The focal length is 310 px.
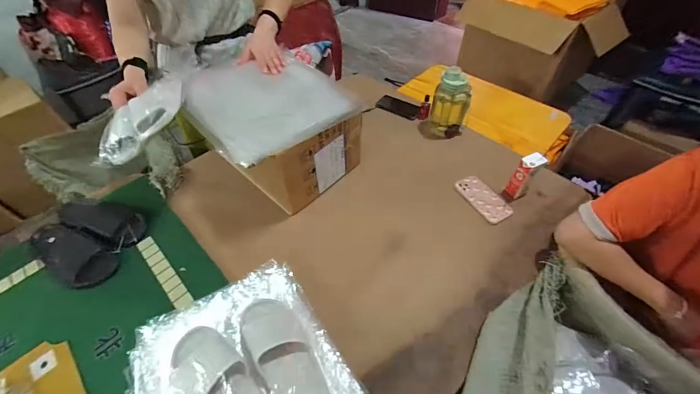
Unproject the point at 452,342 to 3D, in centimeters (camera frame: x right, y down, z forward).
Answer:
(21.9, 31.1, 67.0)

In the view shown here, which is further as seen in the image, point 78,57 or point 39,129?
point 78,57

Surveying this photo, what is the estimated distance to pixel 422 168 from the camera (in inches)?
42.09

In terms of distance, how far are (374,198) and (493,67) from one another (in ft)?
3.950

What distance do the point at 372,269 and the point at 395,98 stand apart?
64.0 centimetres

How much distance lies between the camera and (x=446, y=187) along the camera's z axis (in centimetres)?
103.1

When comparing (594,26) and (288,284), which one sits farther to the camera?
(594,26)

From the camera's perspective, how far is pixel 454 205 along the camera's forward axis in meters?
1.016

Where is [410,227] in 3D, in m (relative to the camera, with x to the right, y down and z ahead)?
(0.204, 0.102, 1.048)

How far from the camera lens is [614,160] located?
1.095 metres

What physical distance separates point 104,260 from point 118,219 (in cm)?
10.6

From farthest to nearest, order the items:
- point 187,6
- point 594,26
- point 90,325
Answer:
point 594,26, point 187,6, point 90,325

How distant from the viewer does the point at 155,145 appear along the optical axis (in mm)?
1100

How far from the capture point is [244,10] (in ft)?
3.062

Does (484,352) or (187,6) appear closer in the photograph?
(484,352)

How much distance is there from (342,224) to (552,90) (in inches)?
70.29

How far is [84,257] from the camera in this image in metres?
0.749

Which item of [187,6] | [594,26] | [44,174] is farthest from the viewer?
[594,26]

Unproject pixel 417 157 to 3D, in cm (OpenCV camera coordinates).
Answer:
(23.2, -13.6, 107.0)

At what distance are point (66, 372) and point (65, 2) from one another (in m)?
1.813

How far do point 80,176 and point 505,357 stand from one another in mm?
1421

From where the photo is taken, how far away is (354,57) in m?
2.403

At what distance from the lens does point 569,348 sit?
22.64 inches
